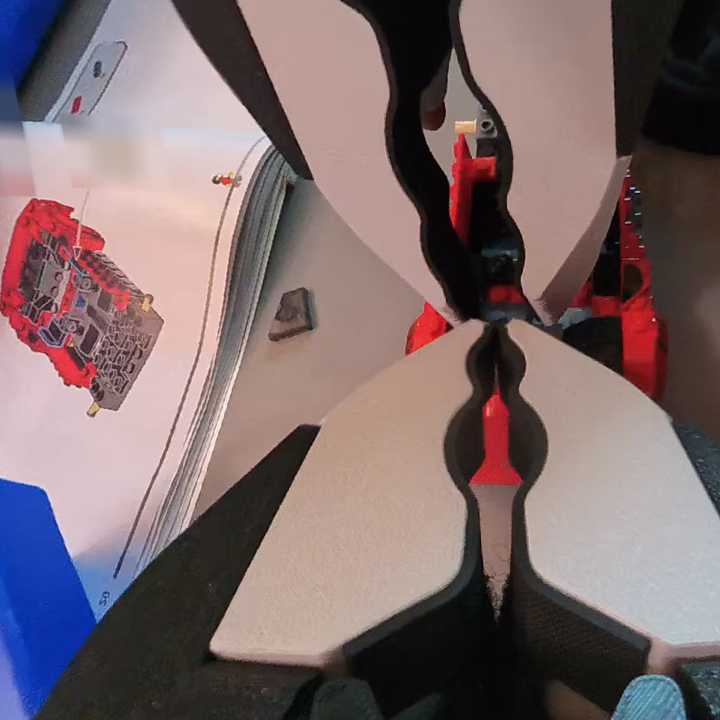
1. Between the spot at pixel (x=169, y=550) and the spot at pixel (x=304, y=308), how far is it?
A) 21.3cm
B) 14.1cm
B
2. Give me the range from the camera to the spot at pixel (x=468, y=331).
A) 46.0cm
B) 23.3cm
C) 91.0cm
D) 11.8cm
D
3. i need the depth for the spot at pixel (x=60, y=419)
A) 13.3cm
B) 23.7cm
B
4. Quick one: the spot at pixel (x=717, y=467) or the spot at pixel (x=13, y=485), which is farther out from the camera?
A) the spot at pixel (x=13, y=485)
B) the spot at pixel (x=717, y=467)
A
